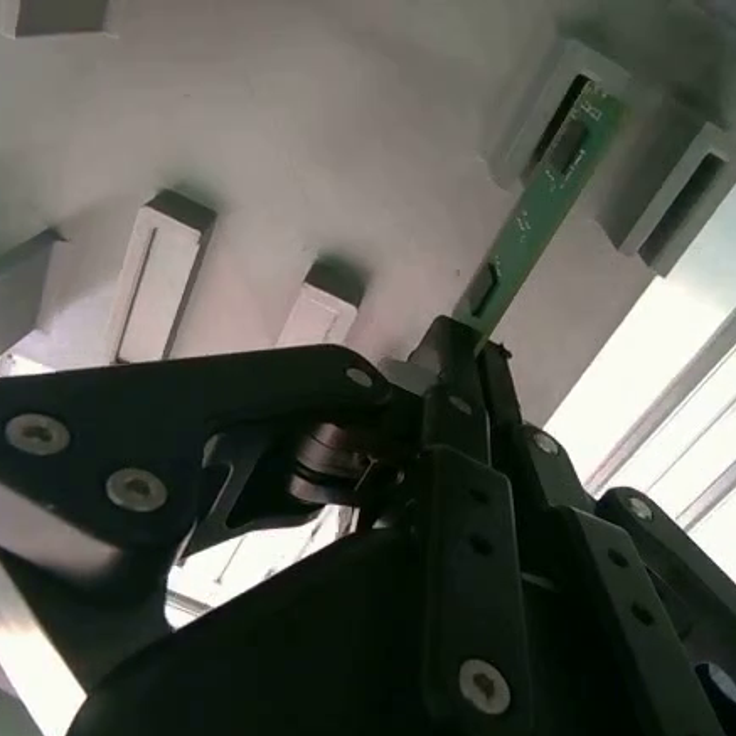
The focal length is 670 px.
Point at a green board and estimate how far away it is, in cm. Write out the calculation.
Location: (575, 152)
Edges: (477, 328), (605, 93)
Size in the image = sqrt((605 - 477)^2 + (328 - 93)^2) = 268 px
Real size ≈ 6.0 cm
Distance from the camera = focal length * real size / size in the image = 670 * 6.0 / 268 = 15.0 cm
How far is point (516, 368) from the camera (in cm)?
21.0
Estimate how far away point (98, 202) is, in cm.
18.8
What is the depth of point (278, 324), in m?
0.204
